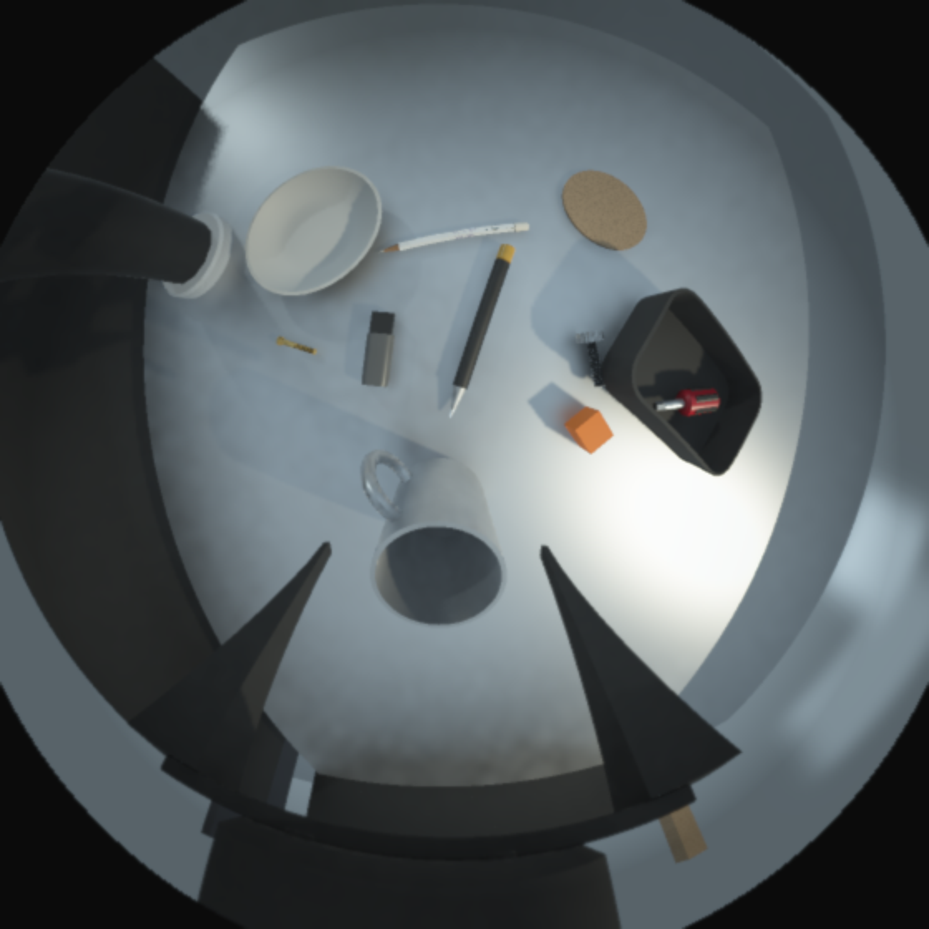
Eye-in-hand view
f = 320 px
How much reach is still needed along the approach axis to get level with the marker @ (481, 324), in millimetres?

124 mm

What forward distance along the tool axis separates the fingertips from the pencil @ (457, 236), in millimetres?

133 mm

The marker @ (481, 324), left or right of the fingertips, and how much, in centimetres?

right by 3.1 cm

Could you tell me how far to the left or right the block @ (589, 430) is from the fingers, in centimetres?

right by 11.8 cm

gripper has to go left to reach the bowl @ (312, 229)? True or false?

true

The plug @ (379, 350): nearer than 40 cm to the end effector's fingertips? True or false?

true

